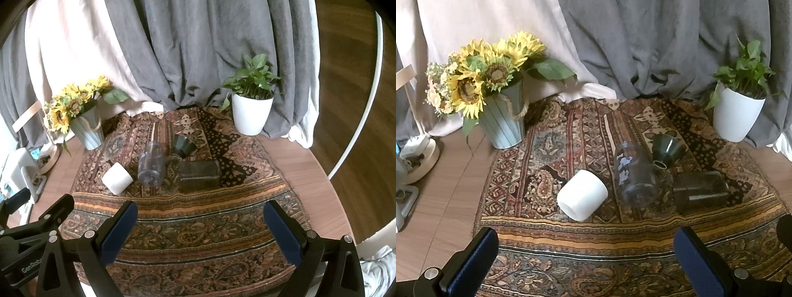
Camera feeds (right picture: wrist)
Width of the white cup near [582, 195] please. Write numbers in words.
nine centimetres

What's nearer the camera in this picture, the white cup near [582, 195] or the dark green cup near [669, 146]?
the white cup

